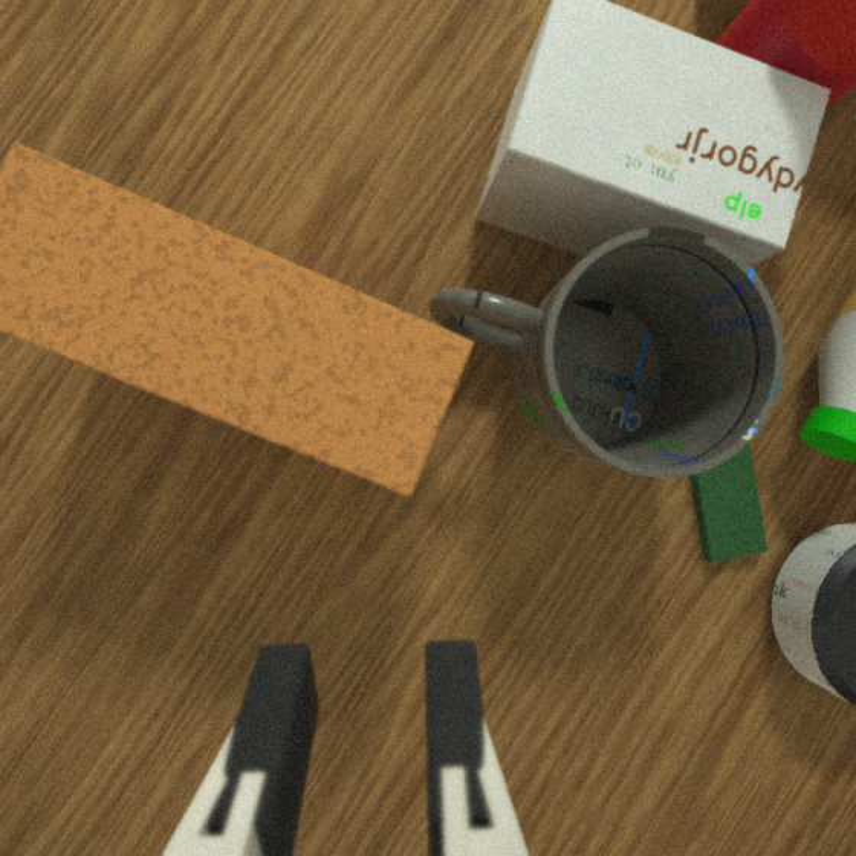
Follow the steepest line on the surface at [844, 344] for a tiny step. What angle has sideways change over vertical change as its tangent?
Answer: 8 degrees.
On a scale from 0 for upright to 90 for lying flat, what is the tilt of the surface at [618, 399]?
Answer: 90 degrees.
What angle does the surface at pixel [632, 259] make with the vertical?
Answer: 4 degrees.
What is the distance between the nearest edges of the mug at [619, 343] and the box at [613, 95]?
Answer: 1.2 cm.
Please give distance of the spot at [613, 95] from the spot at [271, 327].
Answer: 15.4 cm.
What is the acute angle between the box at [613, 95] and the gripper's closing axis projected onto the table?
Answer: 18 degrees.
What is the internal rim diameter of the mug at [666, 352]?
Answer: 8.3 cm.
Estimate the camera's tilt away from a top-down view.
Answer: 5 degrees.
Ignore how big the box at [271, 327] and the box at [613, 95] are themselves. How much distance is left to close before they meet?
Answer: 7.6 cm.
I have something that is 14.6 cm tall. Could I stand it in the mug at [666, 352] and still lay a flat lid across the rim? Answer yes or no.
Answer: No.
